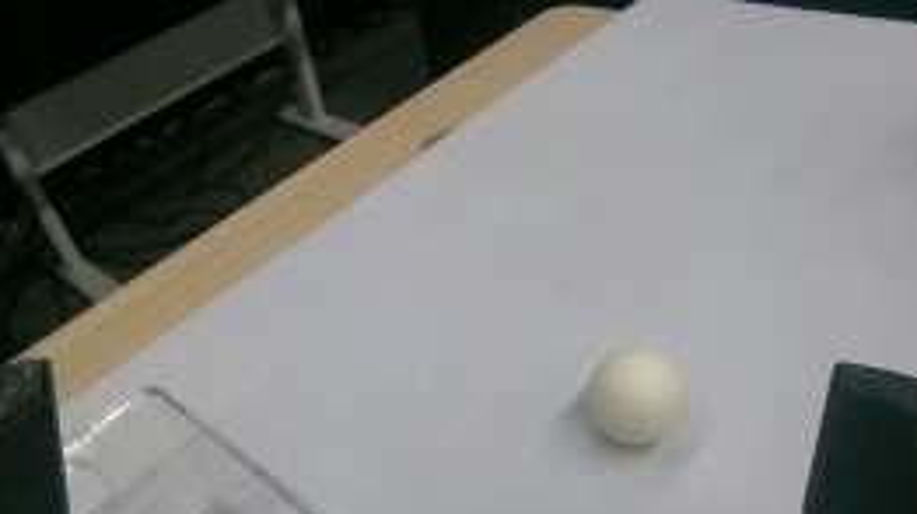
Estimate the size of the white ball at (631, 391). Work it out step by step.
True size ~ 3.7 cm
Opposite edges: (602, 362), (669, 429)
Size in pixels = sqrt((669 - 602)**2 + (429 - 362)**2) = 95 px
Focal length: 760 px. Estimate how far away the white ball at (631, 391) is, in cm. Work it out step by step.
Distance = focal length * true size / size in pixels = 760 * 3.7 / 95 = 29.6 cm
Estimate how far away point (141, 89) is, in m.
1.742
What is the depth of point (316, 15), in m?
2.344
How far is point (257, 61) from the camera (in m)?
2.298
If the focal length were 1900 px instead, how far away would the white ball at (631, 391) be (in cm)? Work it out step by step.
Distance = focal length * true size / size in pixels = 1900 * 3.7 / 95 = 74.0 cm
